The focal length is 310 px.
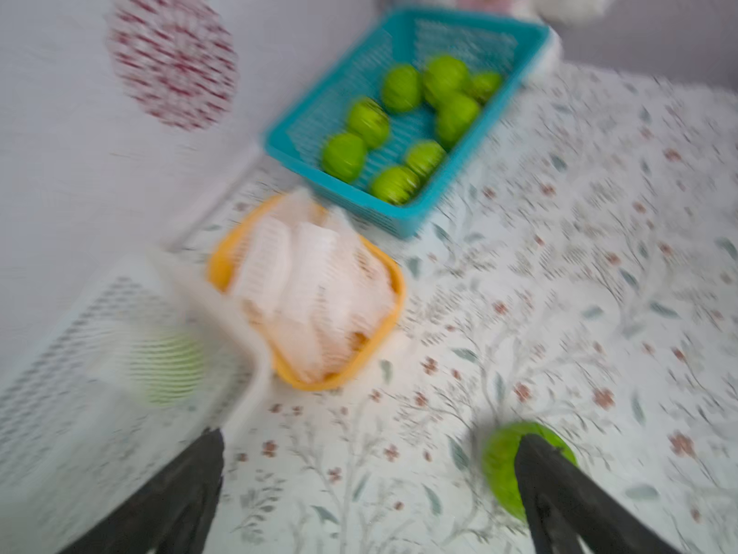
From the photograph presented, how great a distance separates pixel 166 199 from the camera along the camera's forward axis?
50.0cm

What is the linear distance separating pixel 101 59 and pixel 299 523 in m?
0.541

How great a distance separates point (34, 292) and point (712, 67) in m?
1.013

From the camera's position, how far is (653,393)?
29.4 cm

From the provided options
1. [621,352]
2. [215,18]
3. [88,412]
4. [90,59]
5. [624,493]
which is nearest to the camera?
[624,493]

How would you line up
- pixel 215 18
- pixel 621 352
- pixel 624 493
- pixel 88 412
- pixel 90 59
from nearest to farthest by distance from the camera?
pixel 624 493
pixel 621 352
pixel 90 59
pixel 88 412
pixel 215 18

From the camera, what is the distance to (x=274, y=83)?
22.02 inches

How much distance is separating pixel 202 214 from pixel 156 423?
318mm

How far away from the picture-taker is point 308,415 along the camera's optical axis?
1.161 feet

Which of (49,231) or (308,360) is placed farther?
(49,231)

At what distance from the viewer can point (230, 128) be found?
53.2cm

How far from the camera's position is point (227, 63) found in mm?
486

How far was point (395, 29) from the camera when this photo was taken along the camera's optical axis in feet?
1.684

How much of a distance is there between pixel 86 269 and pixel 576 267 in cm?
65.9

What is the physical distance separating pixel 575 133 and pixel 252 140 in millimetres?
534

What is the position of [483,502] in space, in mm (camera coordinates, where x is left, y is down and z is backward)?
(-106, 195, -286)

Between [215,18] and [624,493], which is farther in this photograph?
[215,18]

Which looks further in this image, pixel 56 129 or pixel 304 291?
pixel 56 129

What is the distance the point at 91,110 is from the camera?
386 mm

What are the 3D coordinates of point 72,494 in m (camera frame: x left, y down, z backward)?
(0.347, 0.239, -0.369)

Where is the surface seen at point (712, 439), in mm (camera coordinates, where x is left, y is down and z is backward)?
(-306, 135, -271)

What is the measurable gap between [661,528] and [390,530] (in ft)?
0.746

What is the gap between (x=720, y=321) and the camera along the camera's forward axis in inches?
12.15
